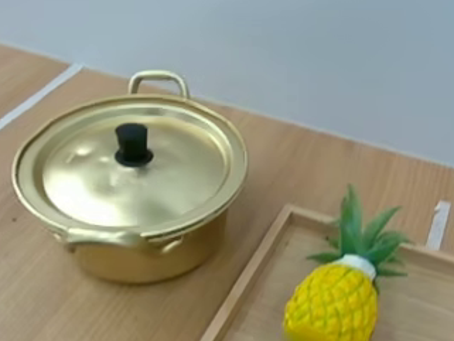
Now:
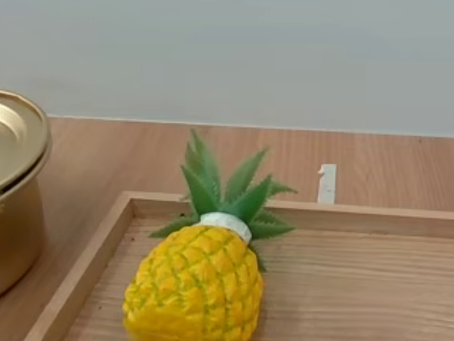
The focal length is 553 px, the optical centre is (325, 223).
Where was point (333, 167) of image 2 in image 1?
[447, 206]
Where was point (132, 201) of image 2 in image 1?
[291, 214]
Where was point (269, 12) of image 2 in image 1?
[425, 68]
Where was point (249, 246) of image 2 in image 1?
[373, 284]
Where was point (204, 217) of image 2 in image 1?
[346, 256]
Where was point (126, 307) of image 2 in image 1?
[287, 315]
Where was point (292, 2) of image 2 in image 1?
[446, 65]
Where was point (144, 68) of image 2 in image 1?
[314, 88]
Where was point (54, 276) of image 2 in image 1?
[230, 259]
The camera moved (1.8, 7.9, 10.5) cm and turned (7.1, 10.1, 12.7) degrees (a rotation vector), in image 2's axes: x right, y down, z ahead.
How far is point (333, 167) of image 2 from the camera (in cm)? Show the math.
In image 1: (447, 206)
Lens distortion: small
With the camera's turn undone = (447, 206) rotated by (-7.1, -10.1, -12.7) degrees = (349, 259)
Parallax in y = 259 - 167 = 92 px
Pixels from centre = 259 - 223 = 36 px
Depth = (focal length * move down - pixels from centre * move ahead) / parallax = (553 * 7.9 - 36 * 10.5) / 92 = (4368.7 - 378) / 92 = 3990.7 / 92 = 43.4 cm
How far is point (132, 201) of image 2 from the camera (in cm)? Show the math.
In image 1: (291, 214)
Lens distortion: small
With the camera's turn undone = (291, 214) rotated by (-7.1, -10.1, -12.7) degrees = (198, 302)
Parallax in y = 302 - 201 = 101 px
Pixels from centre = 302 - 223 = 79 px
Depth = (focal length * move down - pixels from centre * move ahead) / parallax = (553 * 7.9 - 79 * 10.5) / 101 = (4368.7 - 829.5) / 101 = 3539.2 / 101 = 35.0 cm
